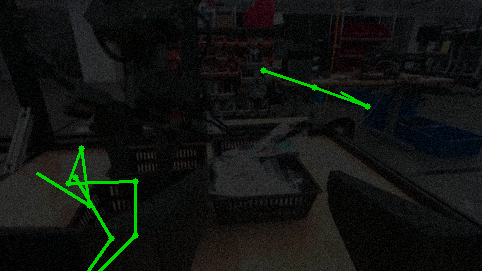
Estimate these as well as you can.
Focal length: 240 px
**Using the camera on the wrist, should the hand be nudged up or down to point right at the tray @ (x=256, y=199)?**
Down.

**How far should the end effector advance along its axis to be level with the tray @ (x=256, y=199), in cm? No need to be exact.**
18cm.

